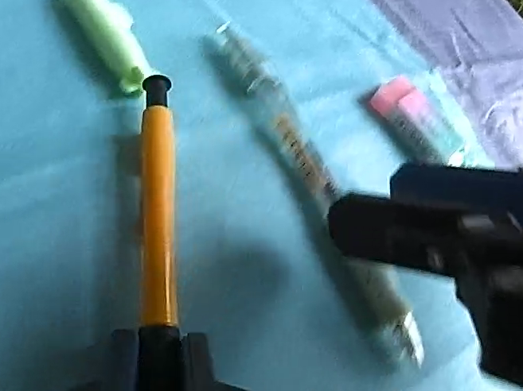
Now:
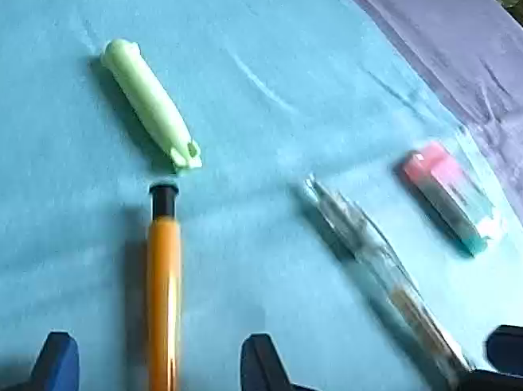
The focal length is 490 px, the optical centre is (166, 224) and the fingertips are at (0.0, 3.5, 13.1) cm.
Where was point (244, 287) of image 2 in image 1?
[206, 200]
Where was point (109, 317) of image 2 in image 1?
[68, 227]
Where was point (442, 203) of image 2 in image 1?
[410, 133]
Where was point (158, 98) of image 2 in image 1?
[116, 29]
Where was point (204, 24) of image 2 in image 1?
out of view
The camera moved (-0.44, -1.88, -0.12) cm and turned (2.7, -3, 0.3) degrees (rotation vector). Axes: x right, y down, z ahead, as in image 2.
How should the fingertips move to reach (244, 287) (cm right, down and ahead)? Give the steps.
Match in image 1: (206, 200)
Lens distortion: small
With the camera's turn undone = (206, 200) rotated by (-2.7, 3, -0.3) degrees = (232, 223)
Disparity in y = 223 - 287 = -64 px
Pixels from centre = 223 - 224 = -1 px
Depth = (focal length · move down - pixels from centre · move ahead) / disparity = (490 · (-1.88) - (-1) · (-0.12)) / (-64) = (-921.2 - 0.12) / (-64) = -921.32 / (-64) = 14.4 cm
Right of the camera = (x - centre x) · depth / focal length = (244 - 166) · 14.4 / 490 = 2.3 cm
Down from the camera = (y - centre y) · depth / focal length = (287 - 224) · 14.4 / 490 = 1.9 cm
From the fingertips = (right, down, depth) - fingertips = (2.3, 1.9, 14.4) - (0.0, 3.5, 13.1) = (2.3, -1.6, 1.3) cm
Between the fingers? no
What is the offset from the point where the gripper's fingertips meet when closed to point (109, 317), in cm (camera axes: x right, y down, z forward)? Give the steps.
Match in image 1: (68, 227)
Lens distortion: small
With the camera's turn undone = (68, 227) rotated by (-2.7, 3, -0.3) degrees = (94, 250)
Disparity in y = 250 - 317 = -67 px
Pixels from centre = 250 - 224 = 26 px
Depth = (focal length · move down - pixels from centre · move ahead) / disparity = (490 · (-1.88) - 26 · (-0.12)) / (-67) = (-921.2 - (-3.12)) / (-67) = -918.08 / (-67) = 13.7 cm
Right of the camera = (x - centre x) · depth / focal length = (109 - 166) · 13.7 / 490 = -1.6 cm
Down from the camera = (y - centre y) · depth / focal length = (317 - 224) · 13.7 / 490 = 2.6 cm
From the fingertips = (right, down, depth) - fingertips = (-1.6, 2.6, 13.7) - (0.0, 3.5, 13.1) = (-1.6, -0.9, 0.6) cm
Between the fingers? maybe
